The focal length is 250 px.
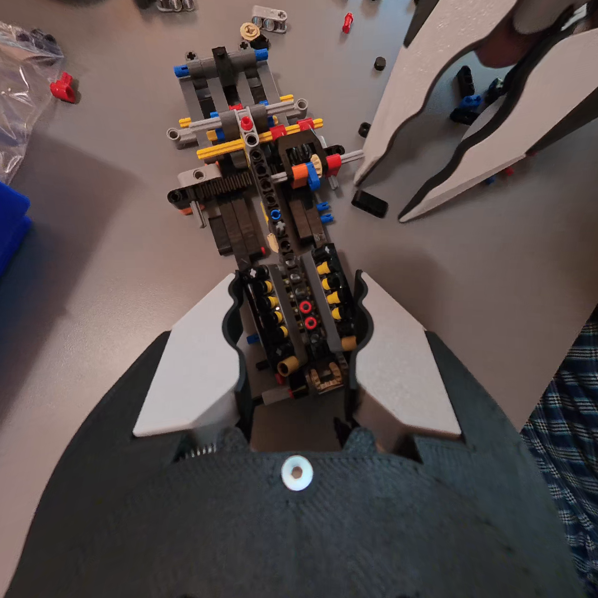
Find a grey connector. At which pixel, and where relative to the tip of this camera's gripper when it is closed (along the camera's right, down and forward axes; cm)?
(270, 19), offset (-1.9, -16.7, 1.2)

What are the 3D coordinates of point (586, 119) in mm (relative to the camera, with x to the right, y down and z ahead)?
(121, -76, 106)

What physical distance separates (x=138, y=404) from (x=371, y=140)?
0.16 metres

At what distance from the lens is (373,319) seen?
9.6cm

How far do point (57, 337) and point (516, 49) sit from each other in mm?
286

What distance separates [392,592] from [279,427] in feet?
0.39

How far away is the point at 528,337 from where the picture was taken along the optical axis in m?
0.17

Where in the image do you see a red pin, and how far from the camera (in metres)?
[347, 22], 0.172 metres

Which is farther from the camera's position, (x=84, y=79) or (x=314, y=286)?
(x=84, y=79)

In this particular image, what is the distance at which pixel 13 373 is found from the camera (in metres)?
0.13

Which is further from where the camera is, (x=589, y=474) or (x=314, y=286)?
(x=589, y=474)

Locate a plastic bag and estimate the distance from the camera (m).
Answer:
(19,81), 0.142 m

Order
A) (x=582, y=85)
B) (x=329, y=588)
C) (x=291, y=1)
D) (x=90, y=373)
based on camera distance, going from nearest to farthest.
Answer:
1. (x=329, y=588)
2. (x=582, y=85)
3. (x=90, y=373)
4. (x=291, y=1)

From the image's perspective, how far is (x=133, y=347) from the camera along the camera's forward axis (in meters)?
0.14

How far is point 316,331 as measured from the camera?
0.13 metres

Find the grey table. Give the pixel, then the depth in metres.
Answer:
(113, 291), 0.144 metres

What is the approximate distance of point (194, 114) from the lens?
14.9cm

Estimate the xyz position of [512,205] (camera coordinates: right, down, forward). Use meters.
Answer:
(0.155, -0.068, 0.182)

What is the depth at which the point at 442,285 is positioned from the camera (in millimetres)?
170

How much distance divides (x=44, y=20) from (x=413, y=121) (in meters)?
0.24

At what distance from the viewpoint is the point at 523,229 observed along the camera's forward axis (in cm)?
18.1

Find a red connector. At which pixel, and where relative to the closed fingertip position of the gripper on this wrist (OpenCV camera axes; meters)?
(64, 88), offset (-0.134, -0.104, -0.009)
